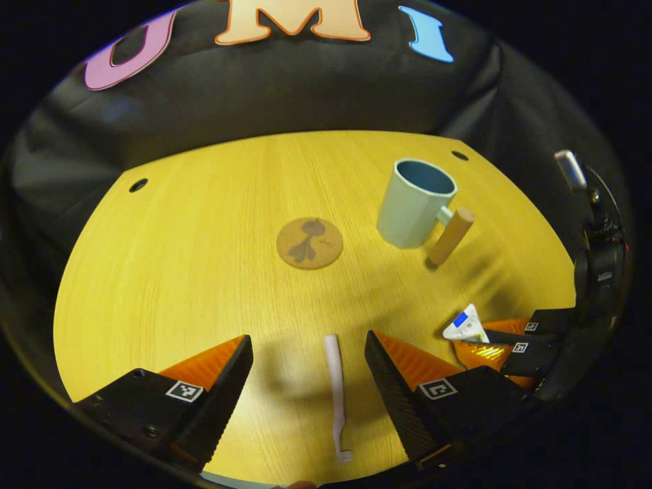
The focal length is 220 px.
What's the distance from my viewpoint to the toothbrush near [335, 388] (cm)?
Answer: ~16 centimeters
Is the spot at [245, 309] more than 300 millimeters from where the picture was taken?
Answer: no
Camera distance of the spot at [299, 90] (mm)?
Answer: ~383 millimeters
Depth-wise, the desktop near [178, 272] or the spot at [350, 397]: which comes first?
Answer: the spot at [350, 397]
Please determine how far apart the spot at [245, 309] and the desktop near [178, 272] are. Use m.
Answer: ~0.11 meters
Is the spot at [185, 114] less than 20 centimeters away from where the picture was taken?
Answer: no
